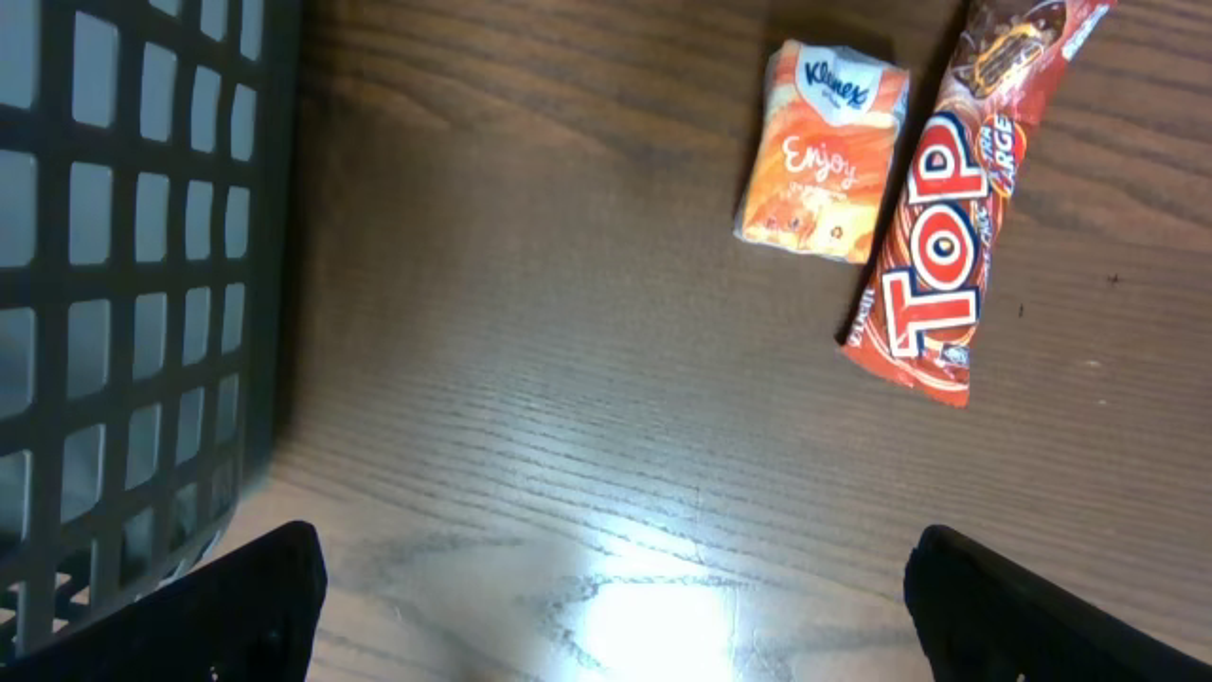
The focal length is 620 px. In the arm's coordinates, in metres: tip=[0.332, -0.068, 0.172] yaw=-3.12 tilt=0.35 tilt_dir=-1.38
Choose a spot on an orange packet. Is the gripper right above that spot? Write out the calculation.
Orange packet: at (836, 91)
Where the gripper would land: (633, 370)
Error right in the image ≈ 0.072 m
Error up in the image ≈ 0.110 m
Image right, in the arm's axes = (cos(yaw), sin(yaw)) = (cos(-3.12), sin(-3.12)) = (-1.000, -0.022)
Image up, in the arm's axes = (-sin(yaw), cos(yaw)) = (0.022, -1.000)
Move = error right · image right + error up · image up = 0.072 · (-1.000, -0.022) + 0.110 · (0.022, -1.000) = (-0.070, -0.112) m
Goal = tip + move = (0.332, -0.068) + (-0.070, -0.112) = (0.262, -0.180) m
Distance to move = √((-0.070)² + (-0.112)²) = 0.132 m
Lined up (within 0.02 m)? 0.132 ≥ 0.02, so no
